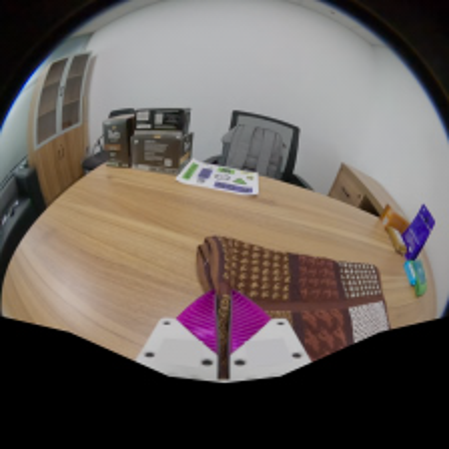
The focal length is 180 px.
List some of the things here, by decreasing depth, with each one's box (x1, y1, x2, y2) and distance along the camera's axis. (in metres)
1. black mesh office chair: [82, 108, 134, 174], 1.259 m
2. wooden drawer cabinet: [329, 170, 365, 206], 0.969 m
3. black mesh office chair: [204, 110, 313, 190], 0.876 m
4. wooden cabinet: [329, 164, 387, 216], 0.822 m
5. gray backpack: [220, 124, 285, 178], 0.795 m
6. printed paper sheet: [176, 158, 259, 194], 0.435 m
7. black cardboard box: [130, 132, 192, 174], 0.377 m
8. black cardboard box: [102, 114, 134, 166], 0.344 m
9. black cardboard box: [136, 108, 190, 134], 0.328 m

